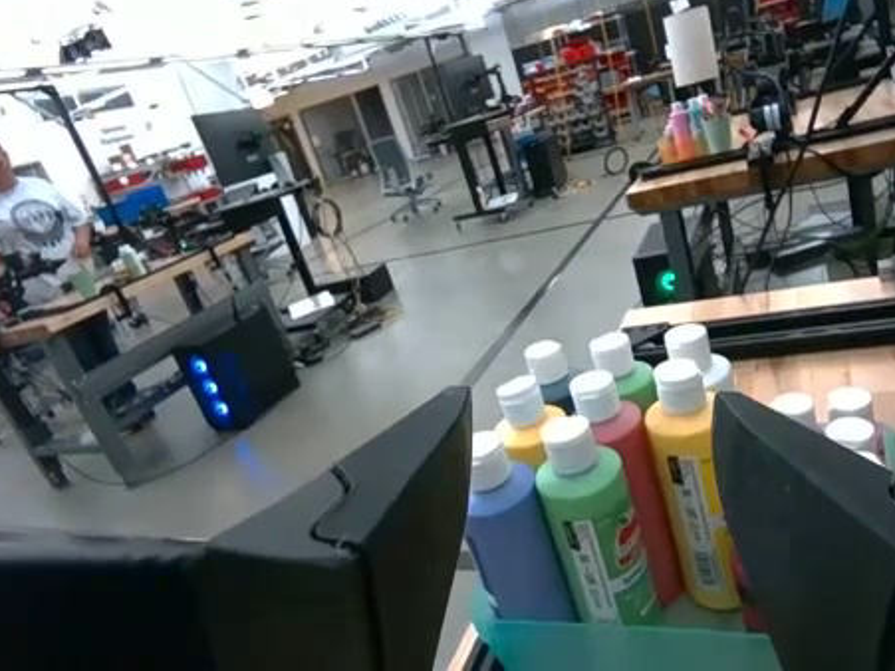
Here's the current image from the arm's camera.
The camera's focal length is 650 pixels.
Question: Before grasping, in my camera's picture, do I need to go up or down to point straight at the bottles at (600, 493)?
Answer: Down

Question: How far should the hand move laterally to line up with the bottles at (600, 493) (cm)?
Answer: 2.1 centimetres right

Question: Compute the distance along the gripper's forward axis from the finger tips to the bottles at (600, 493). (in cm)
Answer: 19.0 centimetres

